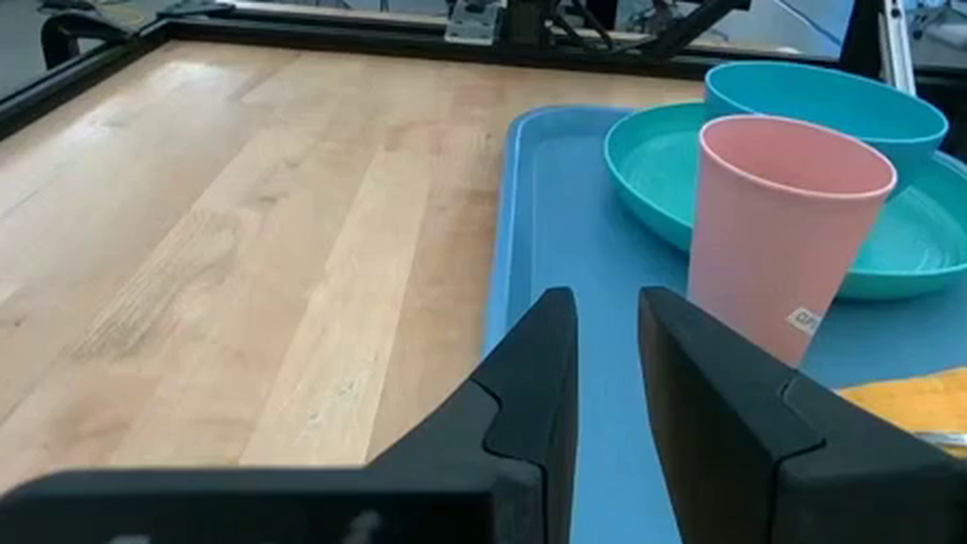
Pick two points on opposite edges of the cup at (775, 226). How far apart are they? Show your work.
Actual size ≈ 7.3 cm
Edges: (699, 185), (850, 267)
Apparent size = sqrt((850 - 699)^2 + (267 - 185)^2) = 172 px
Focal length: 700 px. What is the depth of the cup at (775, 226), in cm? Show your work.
Distance from the camera = focal length * actual size / apparent size = 700 * 7.3 / 172 = 29.7 cm
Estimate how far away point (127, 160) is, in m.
0.489
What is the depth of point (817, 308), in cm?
30.5
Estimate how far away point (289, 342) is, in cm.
33.6
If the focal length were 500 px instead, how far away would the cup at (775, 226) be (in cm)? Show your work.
Distance from the camera = focal length * actual size / apparent size = 500 * 7.3 / 172 = 21.2 cm
